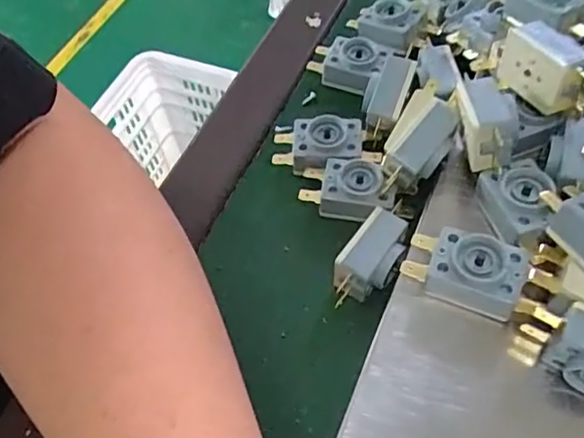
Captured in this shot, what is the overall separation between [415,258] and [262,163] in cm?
11.0

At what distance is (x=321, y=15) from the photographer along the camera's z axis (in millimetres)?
373

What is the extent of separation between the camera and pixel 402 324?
0.240m

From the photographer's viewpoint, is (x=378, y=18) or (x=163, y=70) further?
(x=163, y=70)

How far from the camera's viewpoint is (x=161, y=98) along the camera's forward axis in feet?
3.782

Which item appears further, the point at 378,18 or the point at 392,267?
the point at 378,18

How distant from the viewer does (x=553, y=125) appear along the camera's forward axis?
10.57 inches

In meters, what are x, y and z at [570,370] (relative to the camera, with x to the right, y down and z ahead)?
(0.105, 0.057, 0.213)

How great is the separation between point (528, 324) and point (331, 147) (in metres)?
0.131

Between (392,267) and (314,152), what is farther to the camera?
(314,152)

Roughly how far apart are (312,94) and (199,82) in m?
0.791

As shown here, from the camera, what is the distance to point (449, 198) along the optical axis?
279 mm

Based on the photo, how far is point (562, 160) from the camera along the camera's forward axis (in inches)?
10.03

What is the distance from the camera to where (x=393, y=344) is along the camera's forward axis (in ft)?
0.774

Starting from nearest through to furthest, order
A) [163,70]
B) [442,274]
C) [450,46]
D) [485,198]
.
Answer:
1. [442,274]
2. [485,198]
3. [450,46]
4. [163,70]

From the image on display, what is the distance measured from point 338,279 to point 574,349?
10.0 centimetres

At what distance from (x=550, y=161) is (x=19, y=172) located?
22.6 cm

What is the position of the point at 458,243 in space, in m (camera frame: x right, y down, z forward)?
(0.069, 0.010, 0.236)

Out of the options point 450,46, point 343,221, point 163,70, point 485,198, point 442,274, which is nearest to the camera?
point 442,274

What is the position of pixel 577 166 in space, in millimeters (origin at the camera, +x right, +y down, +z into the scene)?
(130, -24, 257)

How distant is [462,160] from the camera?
0.934 ft

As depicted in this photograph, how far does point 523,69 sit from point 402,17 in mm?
103

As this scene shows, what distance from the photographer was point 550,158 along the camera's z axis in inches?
10.03
